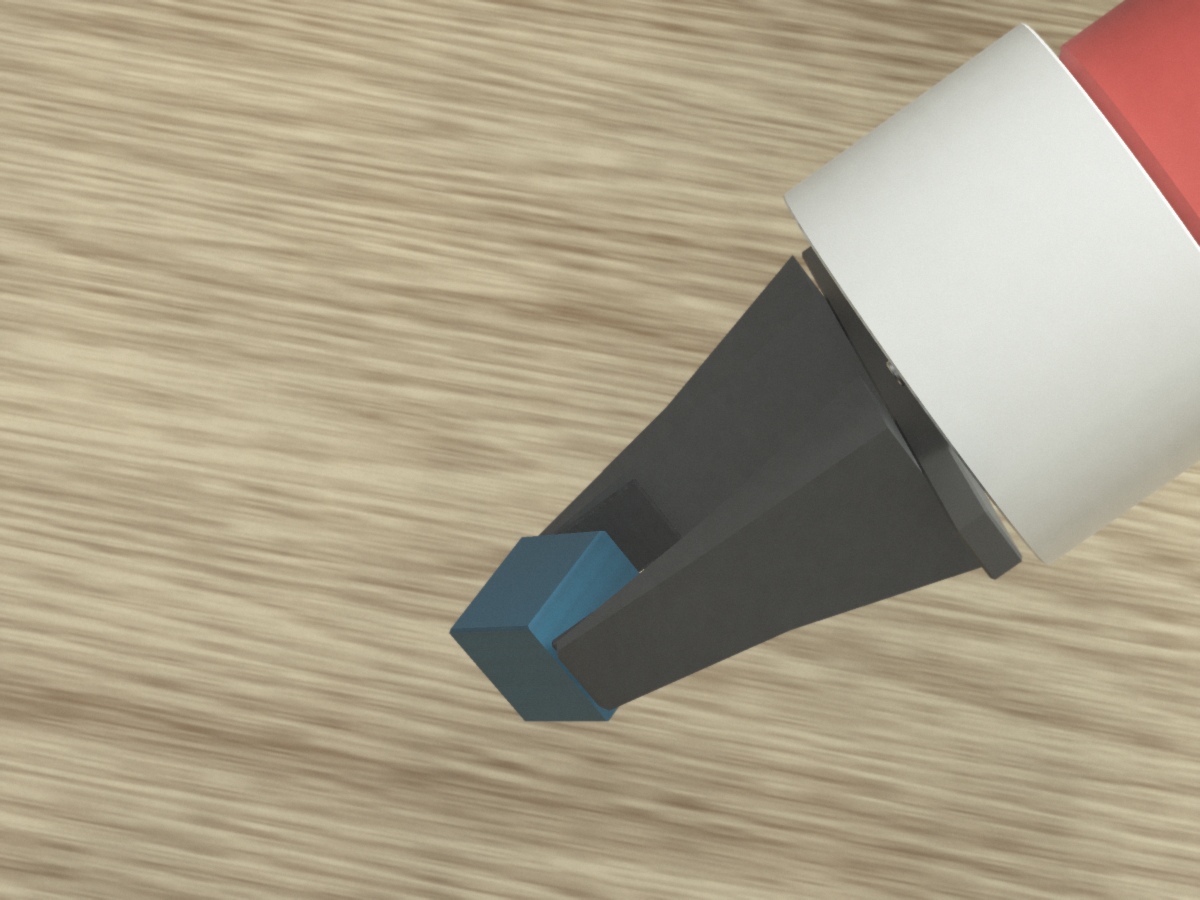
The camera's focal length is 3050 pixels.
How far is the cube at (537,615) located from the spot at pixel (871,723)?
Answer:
roughly 9.5 in
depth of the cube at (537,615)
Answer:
roughly 20.3 in
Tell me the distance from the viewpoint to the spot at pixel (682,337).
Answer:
roughly 31.4 in
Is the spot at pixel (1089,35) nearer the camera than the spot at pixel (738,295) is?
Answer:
yes
